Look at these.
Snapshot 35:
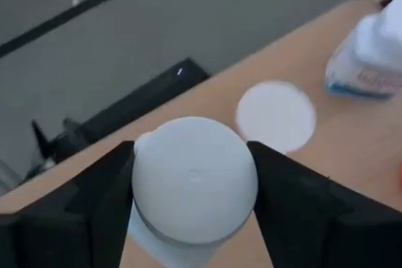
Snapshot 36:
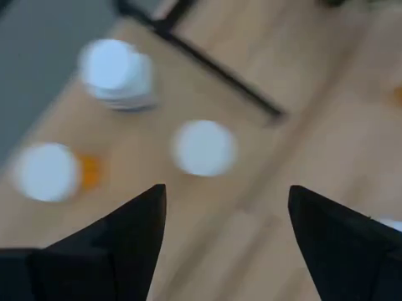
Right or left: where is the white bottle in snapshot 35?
right
